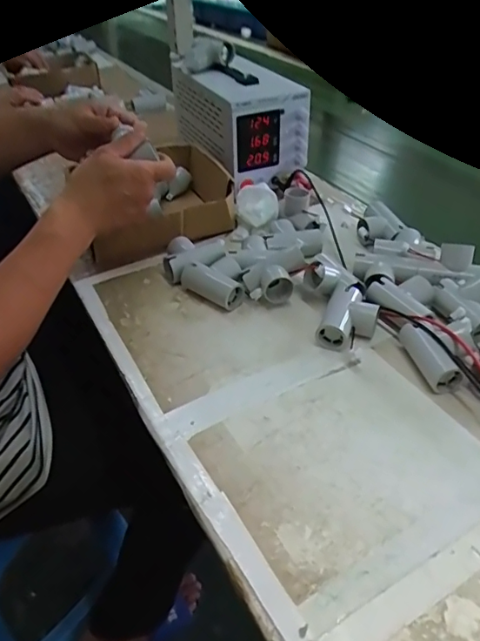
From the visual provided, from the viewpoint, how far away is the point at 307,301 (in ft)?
1.997

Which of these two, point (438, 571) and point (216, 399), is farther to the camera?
point (216, 399)

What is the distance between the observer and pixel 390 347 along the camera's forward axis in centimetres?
53.9

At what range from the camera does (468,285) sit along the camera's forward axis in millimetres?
556

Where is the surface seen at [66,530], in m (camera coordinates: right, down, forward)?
(-0.375, 0.454, 1.107)

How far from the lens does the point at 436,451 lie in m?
0.423

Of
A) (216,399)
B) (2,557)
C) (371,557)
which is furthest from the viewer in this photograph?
(2,557)

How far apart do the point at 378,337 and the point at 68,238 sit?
339 millimetres

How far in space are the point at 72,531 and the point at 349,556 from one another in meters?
0.912

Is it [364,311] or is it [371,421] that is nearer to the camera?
[371,421]

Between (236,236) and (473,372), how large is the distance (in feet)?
1.204

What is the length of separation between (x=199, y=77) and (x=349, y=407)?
0.614m

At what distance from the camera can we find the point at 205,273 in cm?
60.6

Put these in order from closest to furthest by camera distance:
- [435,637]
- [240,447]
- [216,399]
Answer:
[435,637]
[240,447]
[216,399]

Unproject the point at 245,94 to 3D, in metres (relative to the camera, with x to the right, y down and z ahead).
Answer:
(0.008, -0.321, 0.728)

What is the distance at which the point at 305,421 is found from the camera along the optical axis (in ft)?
1.526

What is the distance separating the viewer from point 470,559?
0.361 metres

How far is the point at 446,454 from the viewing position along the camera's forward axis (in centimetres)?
42.1

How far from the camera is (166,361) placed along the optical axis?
538mm

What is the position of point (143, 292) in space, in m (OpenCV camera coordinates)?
(-0.120, -0.035, 0.631)

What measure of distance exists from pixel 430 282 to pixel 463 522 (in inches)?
10.63

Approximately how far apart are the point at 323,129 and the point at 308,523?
1300 mm

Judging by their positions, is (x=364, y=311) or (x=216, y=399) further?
(x=364, y=311)
